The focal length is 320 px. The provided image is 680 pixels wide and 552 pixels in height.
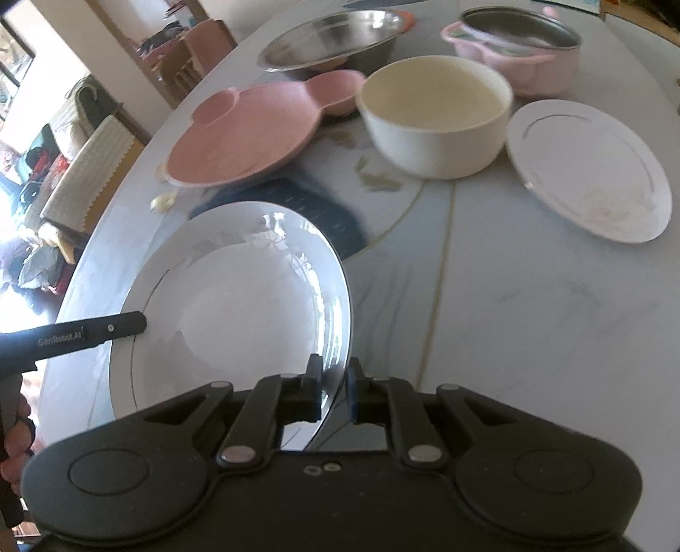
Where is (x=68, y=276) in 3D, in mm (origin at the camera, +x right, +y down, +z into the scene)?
(-1895, -89, 1669)

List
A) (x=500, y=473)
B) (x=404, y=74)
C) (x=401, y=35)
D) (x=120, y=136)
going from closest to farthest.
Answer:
(x=500, y=473)
(x=404, y=74)
(x=401, y=35)
(x=120, y=136)

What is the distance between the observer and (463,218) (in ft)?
0.657

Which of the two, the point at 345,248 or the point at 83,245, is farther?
the point at 83,245

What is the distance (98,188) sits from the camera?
139.1 centimetres

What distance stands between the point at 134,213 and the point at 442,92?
38.2cm

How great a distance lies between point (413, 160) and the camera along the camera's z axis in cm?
20.0

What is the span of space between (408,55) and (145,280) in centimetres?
38.7

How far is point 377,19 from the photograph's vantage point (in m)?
0.287

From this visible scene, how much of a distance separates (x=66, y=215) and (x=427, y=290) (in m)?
1.895

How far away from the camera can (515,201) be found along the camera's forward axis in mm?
192

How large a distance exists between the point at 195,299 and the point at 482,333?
0.191 m

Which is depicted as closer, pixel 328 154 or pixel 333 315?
pixel 333 315

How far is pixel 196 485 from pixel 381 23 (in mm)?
444

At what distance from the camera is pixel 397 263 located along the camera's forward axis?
203 mm

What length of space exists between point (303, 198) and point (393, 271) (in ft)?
0.342

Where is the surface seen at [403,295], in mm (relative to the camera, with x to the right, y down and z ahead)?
(43, 4, 193)

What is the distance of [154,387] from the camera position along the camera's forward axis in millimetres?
191

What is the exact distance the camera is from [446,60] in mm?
195

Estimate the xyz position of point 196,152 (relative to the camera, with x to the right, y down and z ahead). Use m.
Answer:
(-0.162, -0.162, 0.326)

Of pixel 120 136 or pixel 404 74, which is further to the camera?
pixel 120 136

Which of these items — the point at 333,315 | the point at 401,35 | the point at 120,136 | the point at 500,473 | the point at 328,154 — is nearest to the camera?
the point at 500,473

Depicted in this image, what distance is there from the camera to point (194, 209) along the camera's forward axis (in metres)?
0.300
